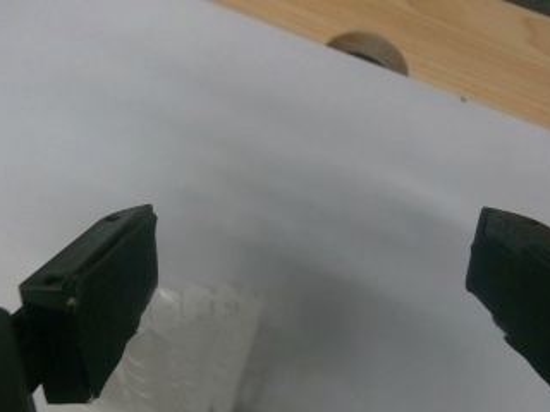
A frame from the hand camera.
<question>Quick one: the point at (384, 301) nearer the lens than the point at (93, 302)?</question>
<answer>No.</answer>
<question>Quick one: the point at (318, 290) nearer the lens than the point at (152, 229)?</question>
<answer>No.</answer>
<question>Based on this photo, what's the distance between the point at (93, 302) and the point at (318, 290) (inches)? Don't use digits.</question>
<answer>Four inches.</answer>
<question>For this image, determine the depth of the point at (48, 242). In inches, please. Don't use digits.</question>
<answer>Six inches.</answer>
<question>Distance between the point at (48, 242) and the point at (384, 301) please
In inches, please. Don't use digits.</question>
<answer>Five inches.</answer>
